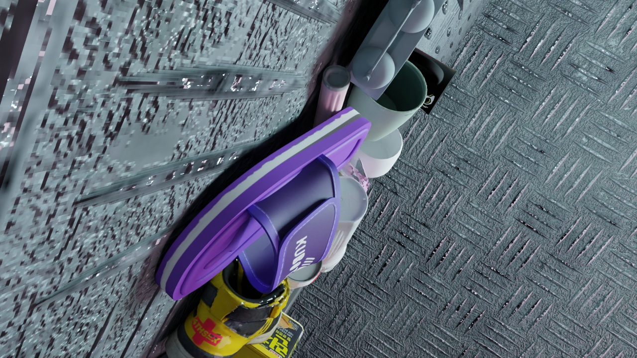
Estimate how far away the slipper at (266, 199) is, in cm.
41.7
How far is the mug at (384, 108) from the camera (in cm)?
59.7
